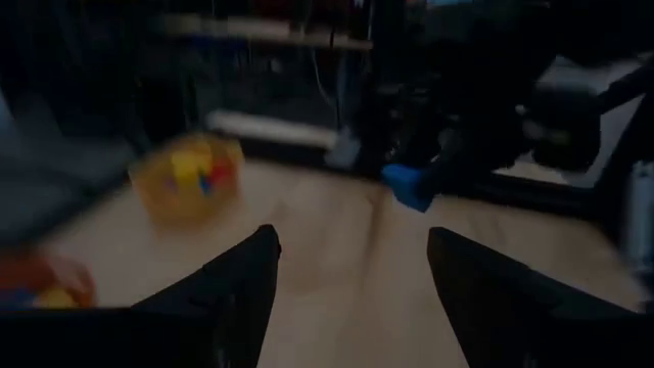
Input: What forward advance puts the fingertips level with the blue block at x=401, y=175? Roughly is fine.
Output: About 17 cm
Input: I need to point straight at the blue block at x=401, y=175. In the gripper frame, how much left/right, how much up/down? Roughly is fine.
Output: Right: 5 cm, then down: 3 cm
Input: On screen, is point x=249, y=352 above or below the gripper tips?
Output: Below
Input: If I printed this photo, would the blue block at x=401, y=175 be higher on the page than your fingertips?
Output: Yes
